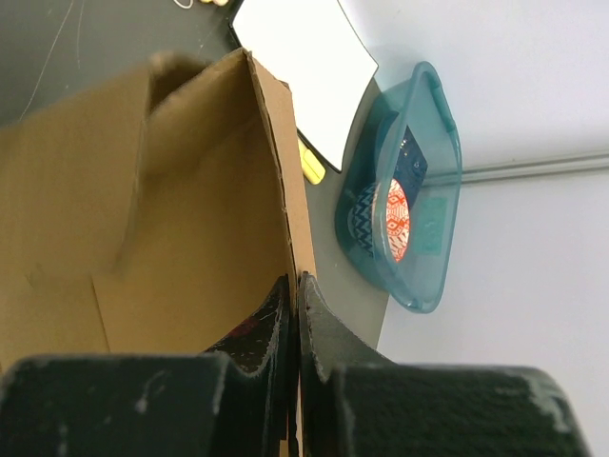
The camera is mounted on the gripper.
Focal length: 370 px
direct distance the spot at pixel column 184, row 36–the spot at pixel column 288, row 69 (cm): 12.4
direct distance the spot at pixel column 39, row 345–the spot at pixel column 49, row 54 (cm): 18.3
direct distance the spot at pixel column 184, row 218–the spot at pixel column 186, row 275 (cm): 3.1
larger camera distance the spot at pixel column 186, row 275 or the spot at pixel column 184, row 36: spot at pixel column 184, row 36
the spot at pixel column 184, row 218 distance from viewpoint (cm): 19.6
